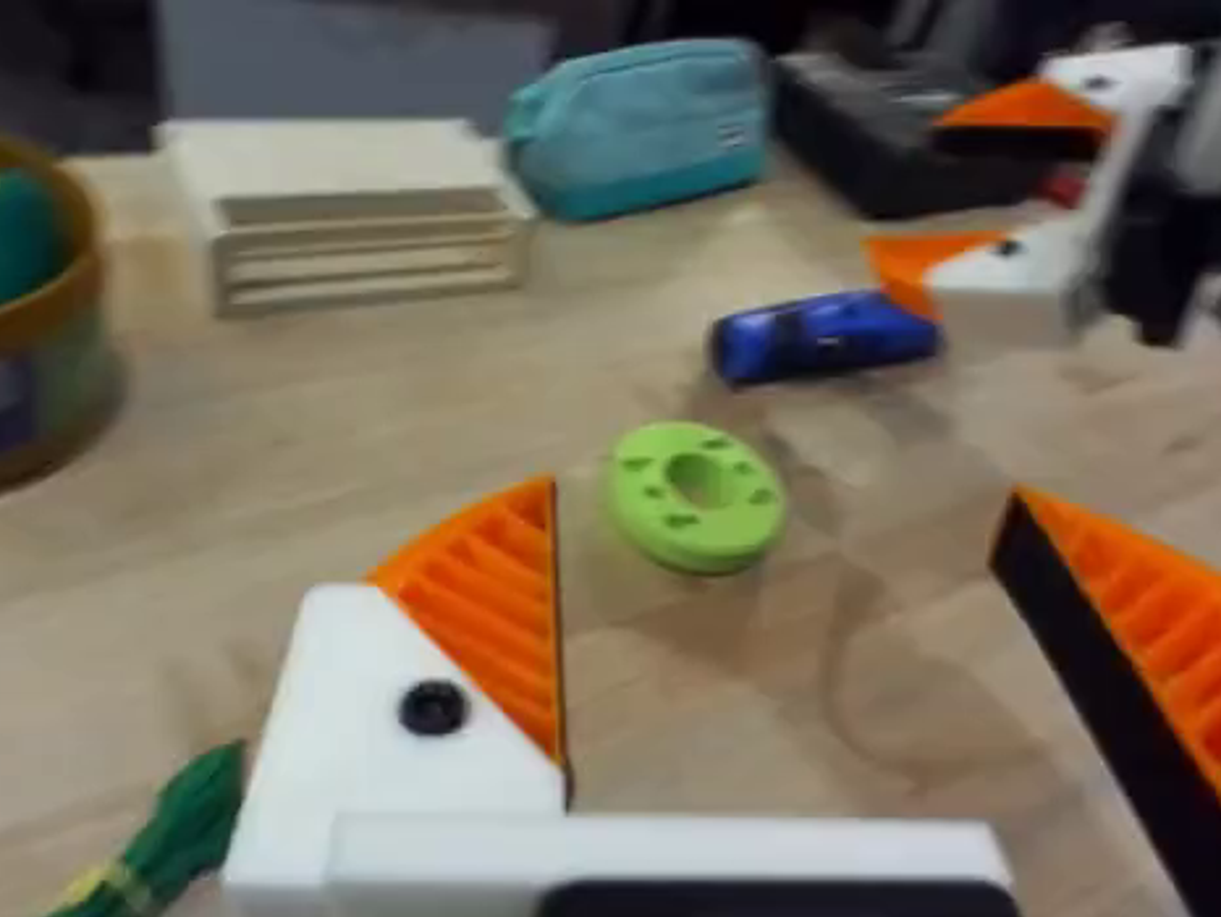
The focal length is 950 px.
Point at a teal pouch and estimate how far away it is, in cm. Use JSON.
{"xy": [643, 119], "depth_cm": 64.6}
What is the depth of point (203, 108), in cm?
146.1
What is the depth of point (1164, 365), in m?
0.710
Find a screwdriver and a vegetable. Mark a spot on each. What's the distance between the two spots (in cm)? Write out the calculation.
Screwdriver: at (829, 334), depth ≈ 56.7 cm
Vegetable: at (158, 852), depth ≈ 29.7 cm
Offset in the image plane ≈ 35.0 cm
Depth offset = 56.7 - 29.7 = 27.0 cm
Straight-line distance = √(offset in the image plane² + depth offset²) = √(35.0² + 27.0²) = 44.2 cm
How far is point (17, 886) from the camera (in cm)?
30.2
